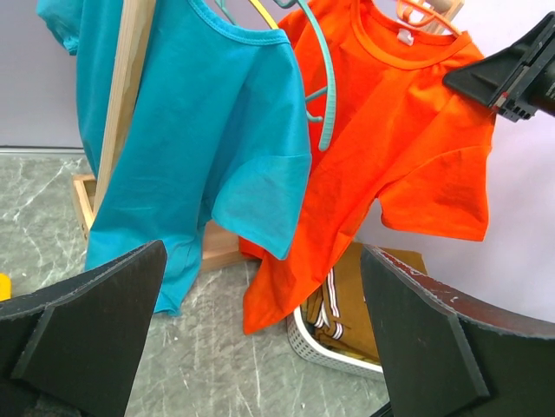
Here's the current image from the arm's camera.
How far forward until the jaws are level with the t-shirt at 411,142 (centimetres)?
Approx. 27.7 cm
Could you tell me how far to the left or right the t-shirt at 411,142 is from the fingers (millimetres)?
182 mm right
